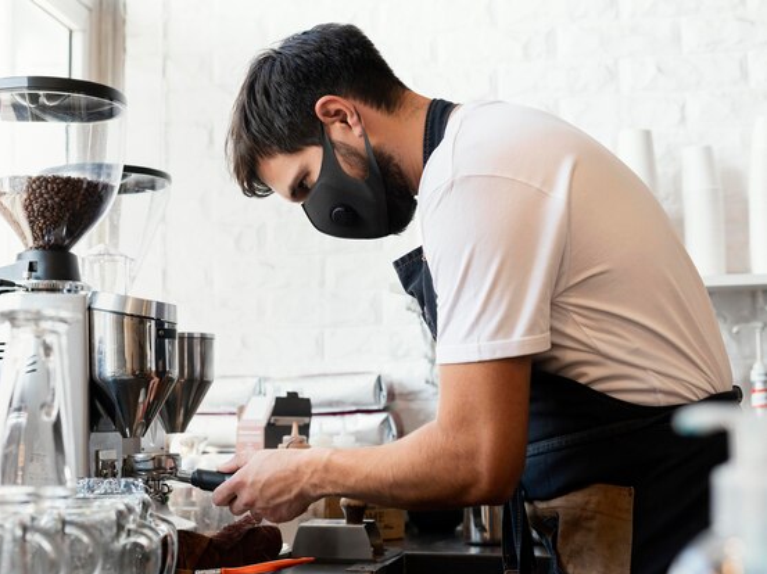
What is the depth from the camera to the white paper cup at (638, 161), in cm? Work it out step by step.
Edge pixels: (646, 128), (653, 192)
Physical span parallel to the image plane ≈ 17.2 cm
Apparent span = √((653 − 646)² + (192 − 128)²) = 64 px
Focal length ≈ 1090 px
Distance from the camera = focal length × physical span ÷ apparent span = 1090 × 17.2 ÷ 64 = 292.9 cm
